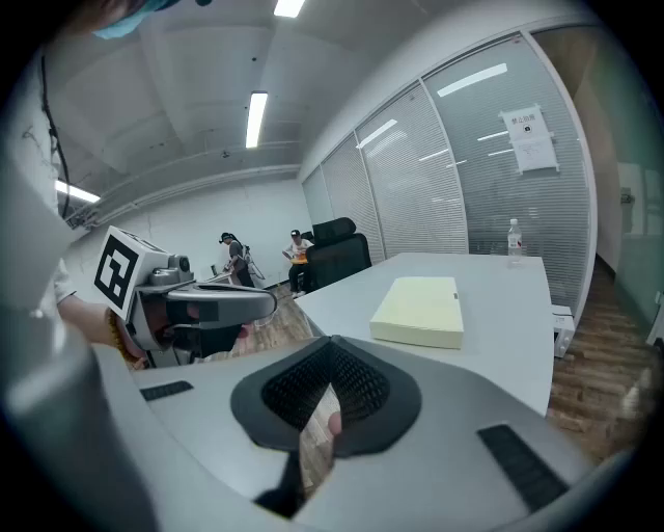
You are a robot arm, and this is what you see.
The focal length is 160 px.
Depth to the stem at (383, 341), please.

There isn't a stem in this view.

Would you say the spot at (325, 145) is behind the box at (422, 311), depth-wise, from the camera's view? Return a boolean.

True

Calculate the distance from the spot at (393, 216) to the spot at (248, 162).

Best guess: 344 cm.

